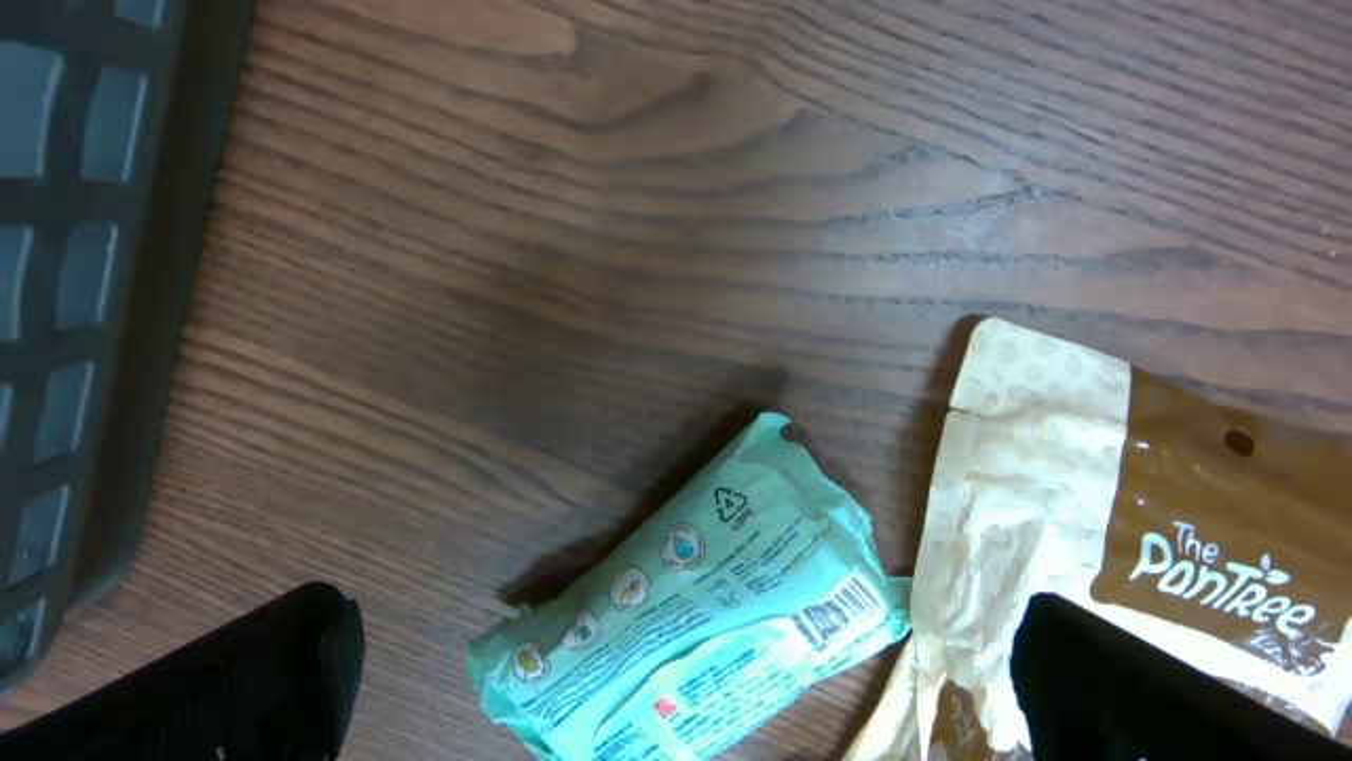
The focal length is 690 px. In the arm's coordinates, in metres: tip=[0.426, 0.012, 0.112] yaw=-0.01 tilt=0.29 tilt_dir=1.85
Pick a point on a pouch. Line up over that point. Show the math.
Pouch: at (1120, 573)
Going straight down, the gripper lands at: (707, 424)
Error right in the image ≈ 0.106 m
Error up in the image ≈ -0.027 m
Image right, in the arm's axes = (cos(yaw), sin(yaw)) = (cos(-0.01), sin(-0.01)) = (1.000, -0.010)
Image up, in the arm's axes = (-sin(yaw), cos(yaw)) = (0.010, 1.000)
Move = error right × image right + error up × image up = 0.106 × (1.000, -0.010) + (-0.027) × (0.010, 1.000) = (0.106, -0.028) m
Goal = tip + move = (0.426, 0.012) + (0.106, -0.028) = (0.532, -0.016) m
Length of the move = √(0.106² + (-0.028)²) = 0.110 m
Lined up before the move (within 0.02 m)? 0.110 ≥ 0.02, so no
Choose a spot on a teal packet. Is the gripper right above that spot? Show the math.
Teal packet: at (696, 624)
Going straight down, the gripper lands at: (707, 424)
Error right in the image ≈ -0.001 m
Error up in the image ≈ -0.053 m
Image right, in the arm's axes = (cos(yaw), sin(yaw)) = (cos(-0.01), sin(-0.01)) = (1.000, -0.010)
Image up, in the arm's axes = (-sin(yaw), cos(yaw)) = (0.010, 1.000)
Move = error right × image right + error up × image up = -0.001 × (1.000, -0.010) + (-0.053) × (0.010, 1.000) = (-0.002, -0.053) m
Goal = tip + move = (0.426, 0.012) + (-0.002, -0.053) = (0.424, -0.041) m
Length of the move = √((-0.002)² + (-0.053)²) = 0.053 m
Lined up (within 0.02 m)? 0.053 ≥ 0.02, so no
